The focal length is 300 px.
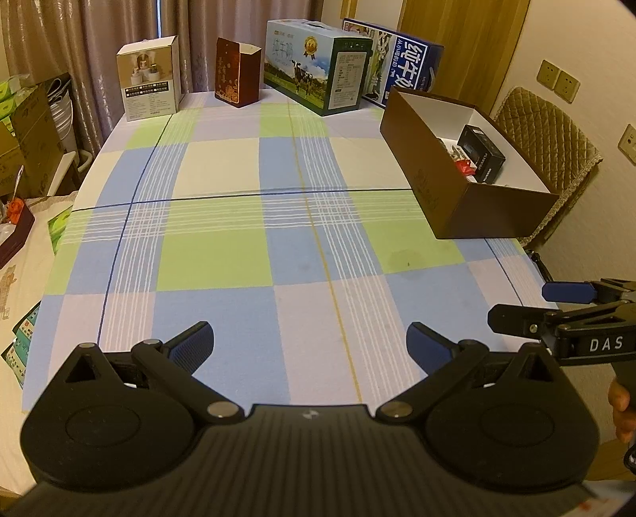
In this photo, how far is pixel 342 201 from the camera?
1.532 feet

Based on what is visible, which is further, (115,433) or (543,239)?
(543,239)

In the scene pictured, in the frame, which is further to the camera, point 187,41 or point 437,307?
point 187,41

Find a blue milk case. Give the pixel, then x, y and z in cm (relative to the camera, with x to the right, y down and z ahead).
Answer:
(401, 65), at (22.7, -46.8, 61.1)

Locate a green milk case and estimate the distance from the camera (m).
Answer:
(318, 65), 0.570 m

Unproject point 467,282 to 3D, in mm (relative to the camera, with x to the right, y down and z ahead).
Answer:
(228, 43, 387)

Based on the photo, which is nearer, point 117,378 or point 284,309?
point 117,378

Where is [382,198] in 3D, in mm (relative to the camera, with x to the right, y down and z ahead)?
(121, -92, 484)

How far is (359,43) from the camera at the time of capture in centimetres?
53.7

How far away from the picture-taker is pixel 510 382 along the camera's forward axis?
0.199ft

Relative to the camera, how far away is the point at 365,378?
0.289 m

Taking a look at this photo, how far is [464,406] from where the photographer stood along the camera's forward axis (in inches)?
2.19

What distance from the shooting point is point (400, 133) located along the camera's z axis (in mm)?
535

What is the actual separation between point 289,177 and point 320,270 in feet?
0.631

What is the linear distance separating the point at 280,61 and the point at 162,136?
364mm

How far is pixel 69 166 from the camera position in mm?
984

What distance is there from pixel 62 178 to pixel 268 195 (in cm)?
112.2

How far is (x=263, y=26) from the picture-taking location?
1.151m

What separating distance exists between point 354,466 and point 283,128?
0.629 m
